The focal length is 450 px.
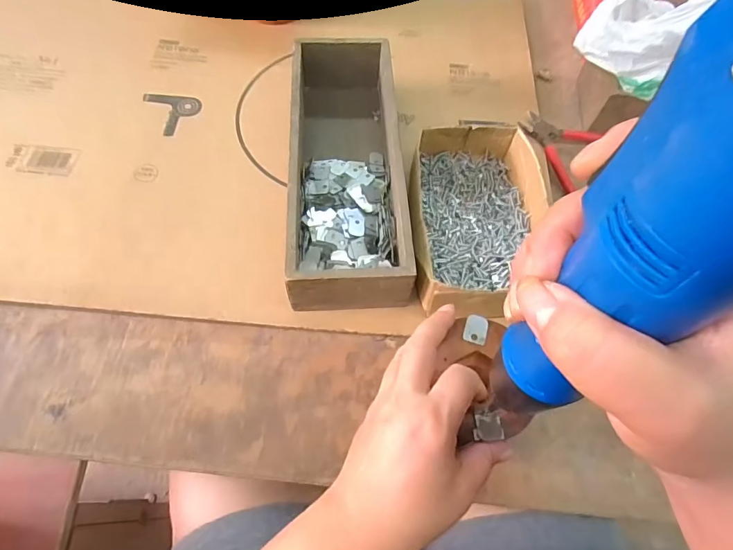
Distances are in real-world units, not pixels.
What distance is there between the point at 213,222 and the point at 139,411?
0.591ft

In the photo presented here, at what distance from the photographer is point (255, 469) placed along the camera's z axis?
0.34 meters

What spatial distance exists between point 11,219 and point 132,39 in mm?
273

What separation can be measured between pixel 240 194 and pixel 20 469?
0.43 metres

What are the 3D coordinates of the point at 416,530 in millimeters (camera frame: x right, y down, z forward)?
(25, 126, 220)

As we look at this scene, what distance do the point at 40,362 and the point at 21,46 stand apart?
39.4 cm

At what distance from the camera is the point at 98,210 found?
1.397 feet

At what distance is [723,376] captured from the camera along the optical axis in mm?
115

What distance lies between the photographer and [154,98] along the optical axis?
489mm

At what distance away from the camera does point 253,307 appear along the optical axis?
1.273 feet

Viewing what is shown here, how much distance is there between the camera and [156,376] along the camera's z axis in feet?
1.22

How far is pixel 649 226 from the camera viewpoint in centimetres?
10.3

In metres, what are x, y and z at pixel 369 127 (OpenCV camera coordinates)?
(0.003, -0.159, 0.482)

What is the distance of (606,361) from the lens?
0.11 meters

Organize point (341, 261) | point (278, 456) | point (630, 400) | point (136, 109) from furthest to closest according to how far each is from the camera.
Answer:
1. point (136, 109)
2. point (341, 261)
3. point (278, 456)
4. point (630, 400)

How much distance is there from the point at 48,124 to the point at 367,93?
13.35 inches

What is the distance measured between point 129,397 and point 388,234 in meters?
0.25

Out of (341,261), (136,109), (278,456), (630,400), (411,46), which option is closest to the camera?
(630,400)

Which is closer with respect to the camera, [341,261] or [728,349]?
[728,349]

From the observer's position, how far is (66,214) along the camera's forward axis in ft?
1.38

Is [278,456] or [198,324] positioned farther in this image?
[198,324]

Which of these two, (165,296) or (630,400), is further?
(165,296)

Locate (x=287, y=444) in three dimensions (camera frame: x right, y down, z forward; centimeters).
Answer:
(-6.2, 13.3, 35.0)
